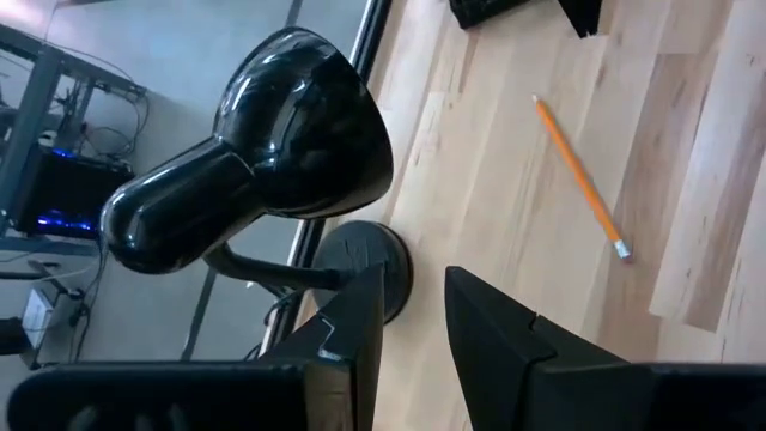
### how much further forward from fingertips to the orange pencil at pixel <594, 199>
23.9 centimetres.

### how much left or right till im lined up with the orange pencil at pixel <594, 199>
17.9 centimetres right.

